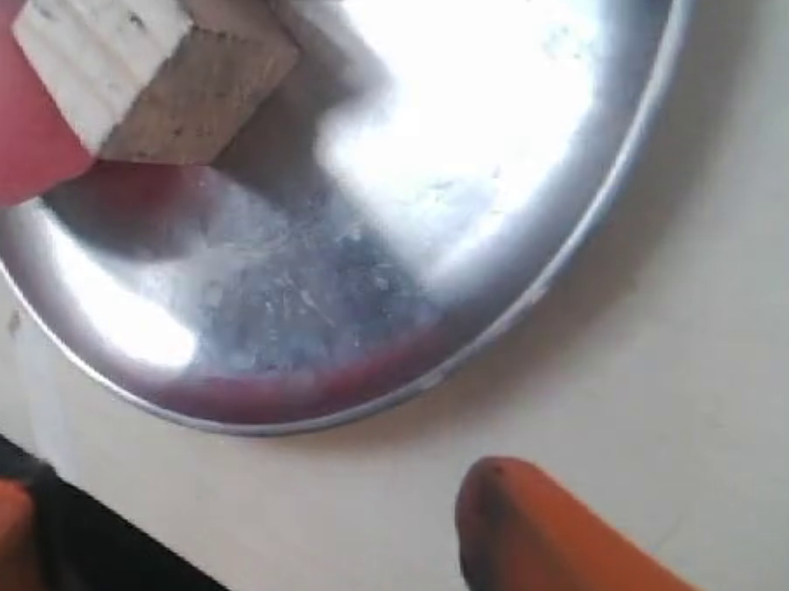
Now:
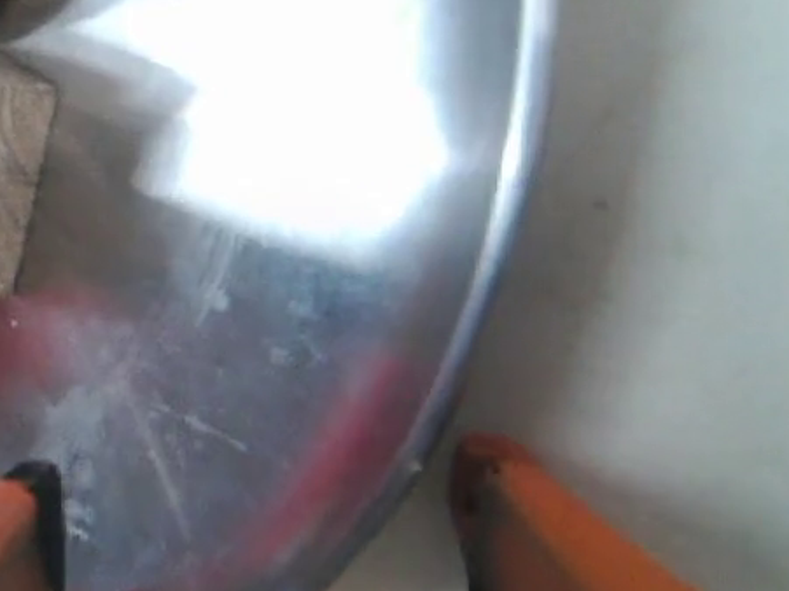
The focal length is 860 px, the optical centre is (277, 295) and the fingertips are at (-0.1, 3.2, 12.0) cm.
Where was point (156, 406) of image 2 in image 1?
[283, 277]
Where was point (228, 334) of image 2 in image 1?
[351, 256]
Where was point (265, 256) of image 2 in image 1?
[393, 221]
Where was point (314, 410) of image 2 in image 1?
[388, 322]
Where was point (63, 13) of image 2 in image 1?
out of view
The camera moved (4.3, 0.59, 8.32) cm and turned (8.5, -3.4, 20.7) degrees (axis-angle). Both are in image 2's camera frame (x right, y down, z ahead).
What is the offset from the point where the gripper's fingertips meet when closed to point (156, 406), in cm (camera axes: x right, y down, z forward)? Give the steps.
In image 1: (283, 277)
Lens distortion: small
Corrected for the turn = (283, 277) rotated by (-8.5, 3.4, -20.7) degrees = (350, 392)
Parallax in x = 350 − 156 = 194 px
Pixels from centre = 350 − 277 = 73 px
Depth = (focal length × move right − pixels from centre × move ahead) / parallax = (860 × 4.3 − 73 × 8.32) / 194 = (3698 − 607.36) / 194 = 3090.64 / 194 = 15.9 cm
Right of the camera = (x − centre x) × depth / focal length = (156 − 277) × 15.9 / 860 = -2.2 cm
Down from the camera = (y − centre y) × depth / focal length = (406 − 295) × 15.9 / 860 = 2.1 cm
From the fingertips = (right, down, depth) − fingertips = (-2.2, 2.1, 15.9) − (-0.1, 3.2, 12.0) = (-2.1, -1.1, 3.9) cm
Between the fingers? no
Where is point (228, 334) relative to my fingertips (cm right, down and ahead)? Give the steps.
In image 1: (351, 256)
Lens distortion: small
Corrected for the turn = (351, 256) rotated by (-8.5, 3.4, -20.7) degrees = (406, 348)
Parallax in x = 406 − 228 = 178 px
Pixels from centre = 406 − 277 = 129 px
Depth = (focal length × move right − pixels from centre × move ahead) / parallax = (860 × 4.3 − 129 × 8.32) / 178 = (3698 − 1073.28) / 178 = 2624.72 / 178 = 14.7 cm
Right of the camera = (x − centre x) × depth / focal length = (228 − 277) × 14.7 / 860 = -0.8 cm
Down from the camera = (y − centre y) × depth / focal length = (334 − 295) × 14.7 / 860 = 0.7 cm
From the fingertips = (right, down, depth) − fingertips = (-0.8, 0.7, 14.7) − (-0.1, 3.2, 12.0) = (-0.7, -2.5, 2.7) cm
Between the fingers? no
